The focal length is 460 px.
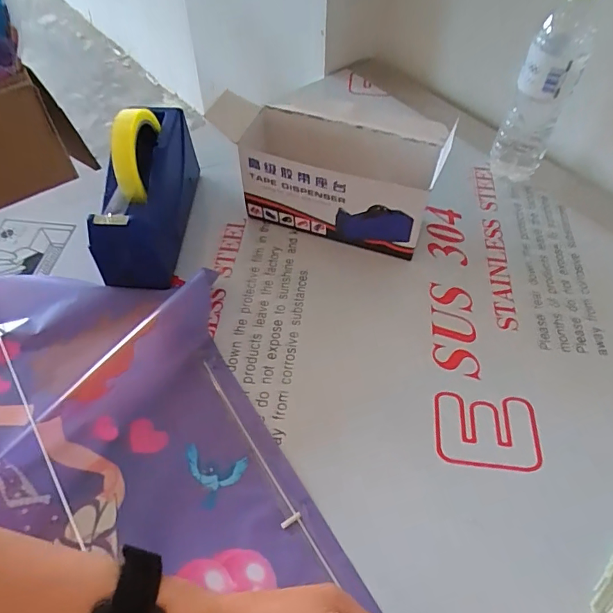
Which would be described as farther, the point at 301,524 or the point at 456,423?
the point at 456,423

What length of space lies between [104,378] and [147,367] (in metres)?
0.038

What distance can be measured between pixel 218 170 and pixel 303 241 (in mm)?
173

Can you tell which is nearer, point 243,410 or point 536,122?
point 243,410

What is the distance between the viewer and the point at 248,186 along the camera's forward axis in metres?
0.539

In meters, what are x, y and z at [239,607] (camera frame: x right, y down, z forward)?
(-0.036, 0.163, 0.248)

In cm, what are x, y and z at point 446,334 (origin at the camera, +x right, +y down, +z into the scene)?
(14.6, 2.9, 47.8)

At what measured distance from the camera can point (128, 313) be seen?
1.639ft

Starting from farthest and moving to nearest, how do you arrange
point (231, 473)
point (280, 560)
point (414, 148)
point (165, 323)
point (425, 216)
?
point (425, 216)
point (414, 148)
point (165, 323)
point (231, 473)
point (280, 560)

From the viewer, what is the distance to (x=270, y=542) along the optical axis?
0.362m

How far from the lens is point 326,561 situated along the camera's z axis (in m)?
0.358

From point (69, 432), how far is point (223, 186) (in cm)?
37.8

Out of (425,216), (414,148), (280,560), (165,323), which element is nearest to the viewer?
(280,560)

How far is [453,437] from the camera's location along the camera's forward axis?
41.2 centimetres

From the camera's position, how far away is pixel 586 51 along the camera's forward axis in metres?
0.469

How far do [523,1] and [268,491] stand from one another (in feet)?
3.191

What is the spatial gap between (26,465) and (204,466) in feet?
0.459

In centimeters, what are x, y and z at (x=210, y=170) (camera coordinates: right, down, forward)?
(-13.2, -18.6, 63.9)

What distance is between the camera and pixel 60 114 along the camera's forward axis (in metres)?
1.174

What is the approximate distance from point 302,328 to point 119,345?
0.580 feet

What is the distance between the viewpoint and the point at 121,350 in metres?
0.417

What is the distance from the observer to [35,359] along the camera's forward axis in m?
0.469

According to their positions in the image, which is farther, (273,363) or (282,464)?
(273,363)
